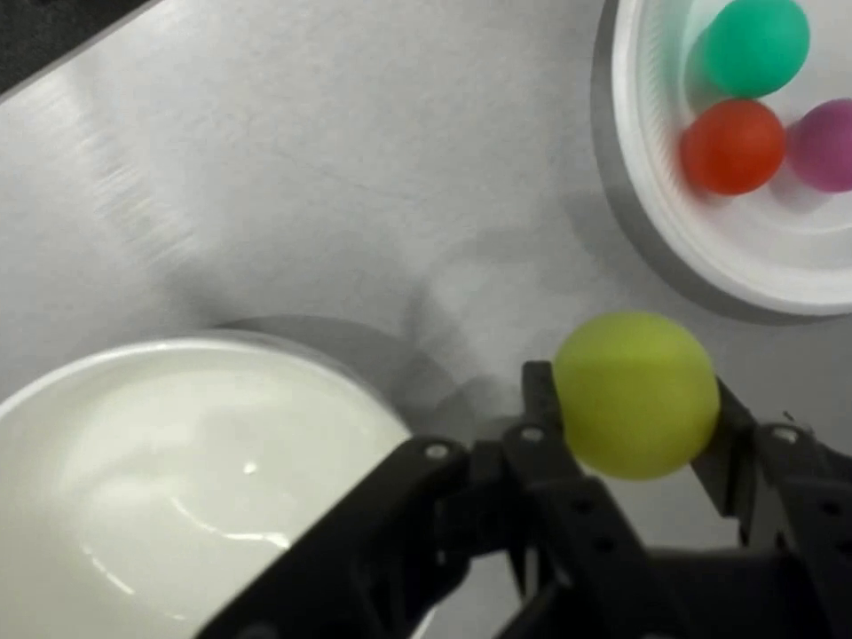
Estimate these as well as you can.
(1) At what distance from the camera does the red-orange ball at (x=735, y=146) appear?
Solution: 25.4 cm
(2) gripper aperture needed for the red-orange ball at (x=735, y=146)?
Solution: 4.2 cm
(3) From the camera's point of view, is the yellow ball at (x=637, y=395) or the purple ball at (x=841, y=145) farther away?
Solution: The purple ball
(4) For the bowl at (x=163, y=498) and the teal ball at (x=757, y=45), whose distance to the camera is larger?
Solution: The bowl
